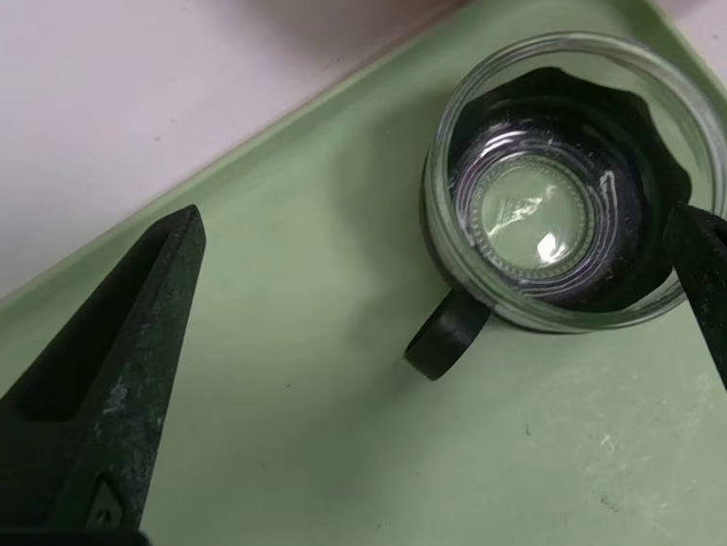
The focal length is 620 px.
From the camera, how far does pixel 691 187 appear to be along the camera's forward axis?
6.49 inches

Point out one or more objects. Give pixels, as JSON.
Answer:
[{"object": "glass cup", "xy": [572, 190]}]

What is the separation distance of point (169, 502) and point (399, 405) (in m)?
0.07

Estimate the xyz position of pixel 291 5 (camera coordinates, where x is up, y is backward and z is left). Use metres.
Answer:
(0.093, -0.210, 0.025)

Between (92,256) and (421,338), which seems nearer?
(421,338)

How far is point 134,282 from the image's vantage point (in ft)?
0.32

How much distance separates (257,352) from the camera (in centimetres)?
19.5

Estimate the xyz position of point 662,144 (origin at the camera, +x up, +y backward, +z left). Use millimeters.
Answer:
(37, -171, -86)

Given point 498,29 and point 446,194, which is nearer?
point 446,194

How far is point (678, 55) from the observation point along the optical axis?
0.676 ft

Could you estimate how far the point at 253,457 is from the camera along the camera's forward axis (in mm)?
192

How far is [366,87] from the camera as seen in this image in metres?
0.20

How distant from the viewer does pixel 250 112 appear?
0.20 meters

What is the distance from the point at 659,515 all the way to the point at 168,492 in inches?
5.91

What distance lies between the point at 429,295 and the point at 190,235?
0.10 metres

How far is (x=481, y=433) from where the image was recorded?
19.3cm

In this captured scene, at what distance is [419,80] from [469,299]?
0.278 ft

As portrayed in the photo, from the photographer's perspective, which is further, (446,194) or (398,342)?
(398,342)
